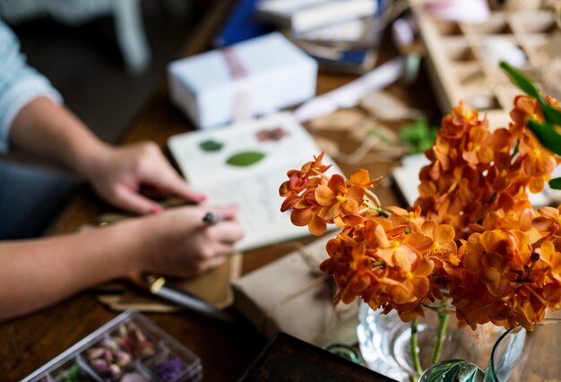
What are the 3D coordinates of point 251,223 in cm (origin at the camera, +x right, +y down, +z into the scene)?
(-4, 4, 82)

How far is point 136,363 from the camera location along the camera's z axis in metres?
0.63

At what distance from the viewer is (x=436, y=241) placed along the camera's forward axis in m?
0.43

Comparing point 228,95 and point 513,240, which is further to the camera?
point 228,95

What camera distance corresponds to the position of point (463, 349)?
1.79 feet

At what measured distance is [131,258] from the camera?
0.73m

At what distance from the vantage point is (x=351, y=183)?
0.44 meters

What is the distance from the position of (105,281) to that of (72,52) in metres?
2.21

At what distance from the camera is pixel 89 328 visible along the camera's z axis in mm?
688

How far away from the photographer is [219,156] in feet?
3.05

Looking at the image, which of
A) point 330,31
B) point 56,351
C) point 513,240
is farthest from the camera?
point 330,31

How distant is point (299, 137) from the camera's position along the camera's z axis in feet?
3.15

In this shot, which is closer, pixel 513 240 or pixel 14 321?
pixel 513 240

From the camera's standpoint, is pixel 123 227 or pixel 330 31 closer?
pixel 123 227

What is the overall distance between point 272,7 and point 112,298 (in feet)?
2.29

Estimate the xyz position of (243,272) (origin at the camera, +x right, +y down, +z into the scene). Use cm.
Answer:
(-5, 10, 76)

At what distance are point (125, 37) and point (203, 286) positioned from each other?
2.03 meters

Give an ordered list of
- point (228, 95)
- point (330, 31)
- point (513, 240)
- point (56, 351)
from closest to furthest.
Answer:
1. point (513, 240)
2. point (56, 351)
3. point (228, 95)
4. point (330, 31)

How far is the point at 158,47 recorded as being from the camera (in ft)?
9.04

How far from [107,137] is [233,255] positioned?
158 centimetres

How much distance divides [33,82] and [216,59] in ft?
1.01

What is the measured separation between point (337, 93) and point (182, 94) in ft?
0.87

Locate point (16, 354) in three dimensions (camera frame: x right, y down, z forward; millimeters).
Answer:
(-281, 174, 656)
